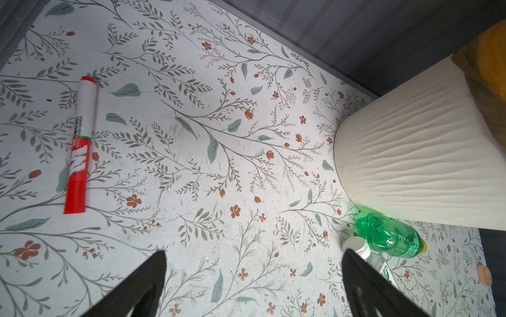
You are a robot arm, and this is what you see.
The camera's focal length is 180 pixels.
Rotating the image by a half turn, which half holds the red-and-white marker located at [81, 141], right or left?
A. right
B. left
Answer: A. right
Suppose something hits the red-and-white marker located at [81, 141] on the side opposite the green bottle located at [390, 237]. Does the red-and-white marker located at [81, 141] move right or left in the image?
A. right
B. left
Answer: A. right
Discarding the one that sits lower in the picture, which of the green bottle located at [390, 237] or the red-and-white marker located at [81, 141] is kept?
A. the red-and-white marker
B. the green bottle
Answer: A. the red-and-white marker
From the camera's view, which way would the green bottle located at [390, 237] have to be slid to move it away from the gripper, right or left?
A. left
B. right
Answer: B. right
